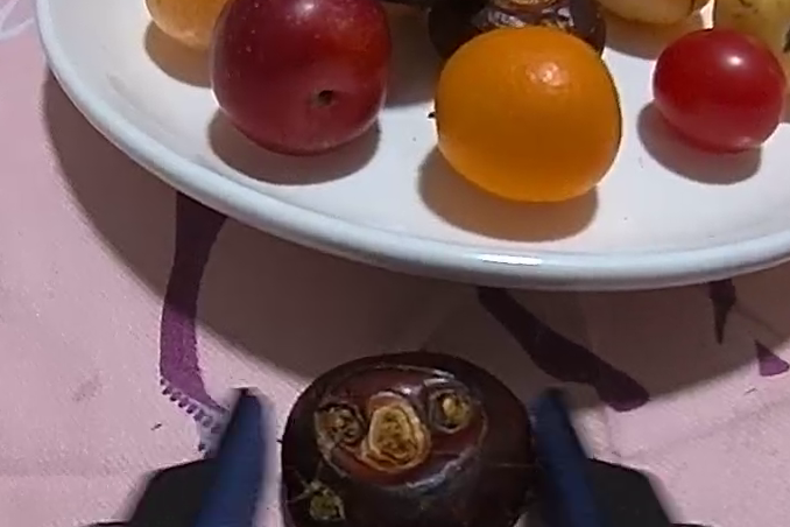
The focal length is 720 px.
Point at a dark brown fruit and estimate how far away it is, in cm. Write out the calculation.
Position in the image: (409, 456)
Endpoints: (282, 479), (533, 457)
Apparent span = √((533 − 282)² + (479 − 457)²) = 252 px
True span ≈ 3.9 cm
Distance = focal length × true span ÷ apparent span = 720 × 3.9 ÷ 252 = 11.1 cm
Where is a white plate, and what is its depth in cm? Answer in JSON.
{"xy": [675, 215], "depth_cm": 14.9}
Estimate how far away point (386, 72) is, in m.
0.143
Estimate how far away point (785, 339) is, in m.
0.138
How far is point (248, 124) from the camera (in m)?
0.141
